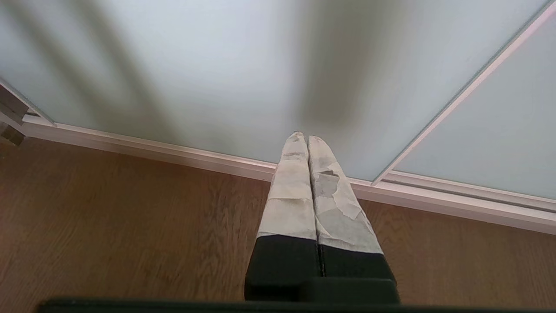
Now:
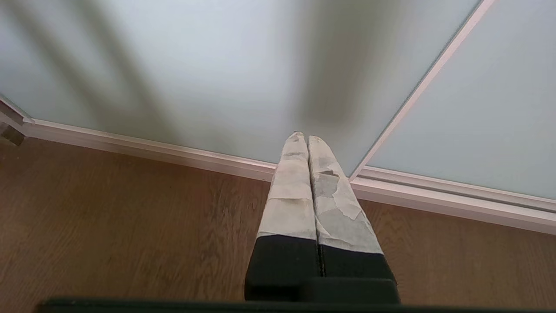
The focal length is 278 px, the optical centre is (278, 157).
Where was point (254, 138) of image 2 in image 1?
[254, 137]
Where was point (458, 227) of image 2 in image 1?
[459, 227]
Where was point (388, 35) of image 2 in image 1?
[389, 35]
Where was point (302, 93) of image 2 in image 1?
[302, 93]
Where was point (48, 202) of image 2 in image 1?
[48, 202]
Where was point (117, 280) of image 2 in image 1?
[117, 280]
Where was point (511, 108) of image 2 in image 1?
[513, 108]
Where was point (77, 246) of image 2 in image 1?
[77, 246]
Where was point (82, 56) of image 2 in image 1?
[82, 56]
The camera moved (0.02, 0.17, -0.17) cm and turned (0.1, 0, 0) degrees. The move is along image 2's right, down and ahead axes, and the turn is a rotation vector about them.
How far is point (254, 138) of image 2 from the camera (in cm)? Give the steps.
In image 1: (254, 137)
Lens distortion: small
Without the rotation = (254, 137) rotated by (-0.1, 0, 0) degrees = (254, 137)
Shift in y = 137 - 138 = -1 px, too small to triangulate
Depth by eye ≈ 63.9 cm
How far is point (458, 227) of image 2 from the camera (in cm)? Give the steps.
In image 1: (459, 227)
Lens distortion: small
Without the rotation = (459, 227) rotated by (-0.1, 0, 0) degrees = (459, 228)
Shift in x = 459 - 458 = 1 px, too small to triangulate
Depth by eye ≈ 81.6 cm
